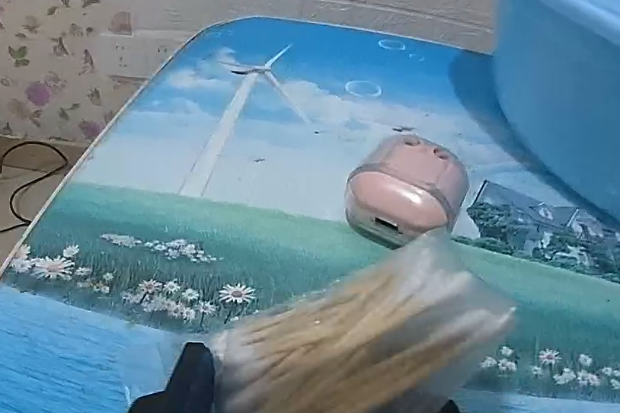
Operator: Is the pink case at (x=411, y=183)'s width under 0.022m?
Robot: No
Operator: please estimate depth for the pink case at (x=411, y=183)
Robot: 157mm or so.
